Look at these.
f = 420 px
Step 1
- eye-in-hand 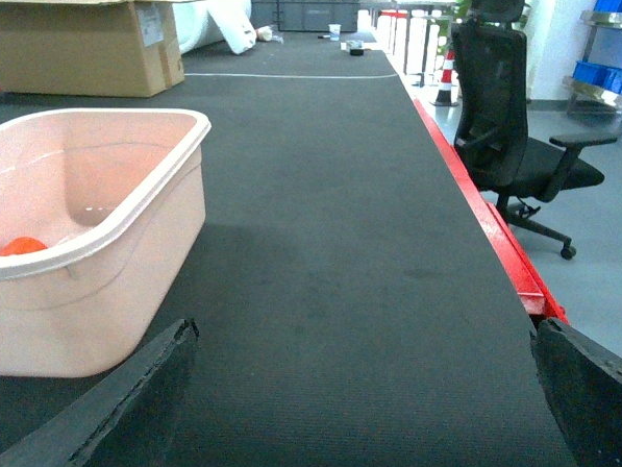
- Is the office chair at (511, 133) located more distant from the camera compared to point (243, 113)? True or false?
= True
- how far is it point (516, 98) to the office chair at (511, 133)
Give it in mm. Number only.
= 131
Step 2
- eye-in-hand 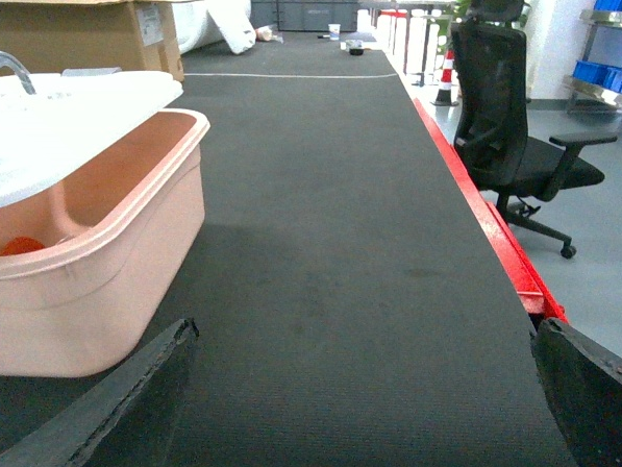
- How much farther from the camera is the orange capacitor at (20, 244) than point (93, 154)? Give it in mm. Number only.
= 162
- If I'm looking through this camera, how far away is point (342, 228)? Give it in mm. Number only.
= 572
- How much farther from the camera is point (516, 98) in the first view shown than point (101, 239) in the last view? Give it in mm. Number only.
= 1175
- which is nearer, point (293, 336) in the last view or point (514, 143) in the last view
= point (293, 336) in the last view
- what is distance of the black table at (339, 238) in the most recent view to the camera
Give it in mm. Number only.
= 550
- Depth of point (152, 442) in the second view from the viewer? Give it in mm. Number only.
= 84
